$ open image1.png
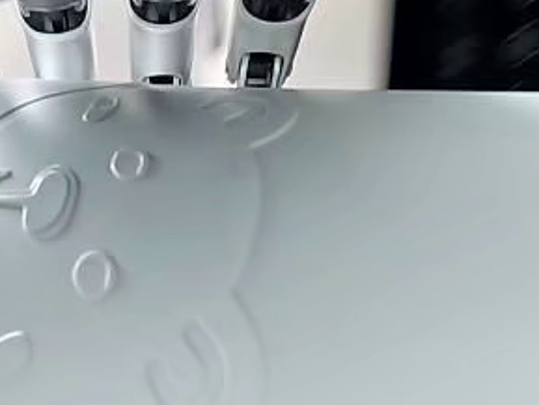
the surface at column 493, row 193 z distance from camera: 9.1 cm.
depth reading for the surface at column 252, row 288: 8.5 cm.
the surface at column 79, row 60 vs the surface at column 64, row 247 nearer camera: The surface at column 64, row 247.
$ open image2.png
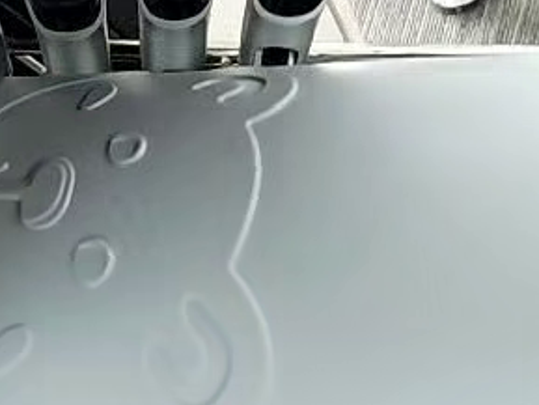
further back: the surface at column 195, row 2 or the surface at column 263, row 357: The surface at column 195, row 2.
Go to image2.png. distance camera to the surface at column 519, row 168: 8.4 cm.
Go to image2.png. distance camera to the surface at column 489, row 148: 8.5 cm.
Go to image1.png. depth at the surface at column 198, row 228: 8.9 cm.
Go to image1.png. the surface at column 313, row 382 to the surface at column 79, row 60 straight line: 10.7 cm.
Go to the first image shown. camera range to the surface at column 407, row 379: 8.3 cm.
